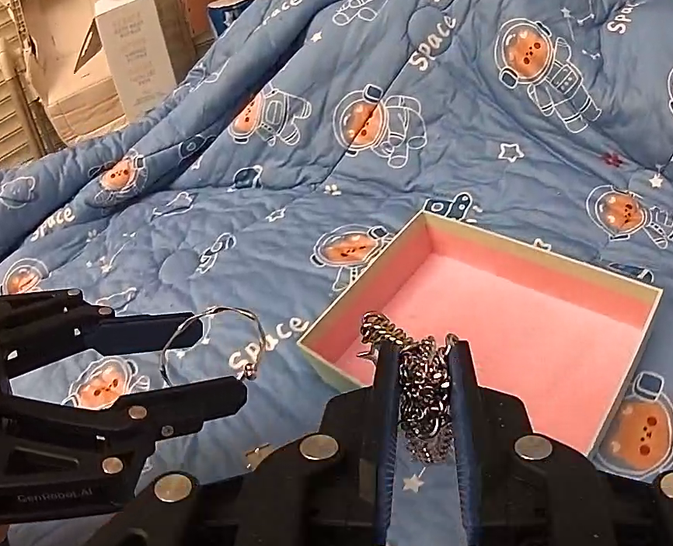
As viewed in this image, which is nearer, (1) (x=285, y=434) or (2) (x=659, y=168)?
(1) (x=285, y=434)

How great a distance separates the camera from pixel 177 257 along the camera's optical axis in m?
0.50

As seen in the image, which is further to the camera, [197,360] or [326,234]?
[326,234]

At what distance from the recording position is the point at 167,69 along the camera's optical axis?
0.78 meters

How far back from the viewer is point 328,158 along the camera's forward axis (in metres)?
0.54

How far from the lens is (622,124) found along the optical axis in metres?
0.40

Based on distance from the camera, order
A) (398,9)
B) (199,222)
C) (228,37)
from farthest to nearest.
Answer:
(228,37) → (199,222) → (398,9)

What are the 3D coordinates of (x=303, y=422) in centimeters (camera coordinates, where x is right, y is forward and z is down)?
(-2.6, 32.9, 10.6)

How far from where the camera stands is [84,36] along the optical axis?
4.273ft

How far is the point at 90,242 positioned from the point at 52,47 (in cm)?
116.6

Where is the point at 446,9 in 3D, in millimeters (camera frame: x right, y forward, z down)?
(112, 454, -286)

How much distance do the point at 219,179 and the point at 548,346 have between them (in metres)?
0.45

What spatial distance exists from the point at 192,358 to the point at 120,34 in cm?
63.5

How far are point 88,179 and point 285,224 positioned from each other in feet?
1.01

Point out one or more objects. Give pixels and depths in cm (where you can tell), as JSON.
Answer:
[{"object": "bangle", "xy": [213, 314]}, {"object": "bunched silver chain", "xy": [427, 406]}, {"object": "box", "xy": [500, 336], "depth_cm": 33.2}]

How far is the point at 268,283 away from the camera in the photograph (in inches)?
17.28

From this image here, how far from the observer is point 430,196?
0.49 m

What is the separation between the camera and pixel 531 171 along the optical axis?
0.46 metres
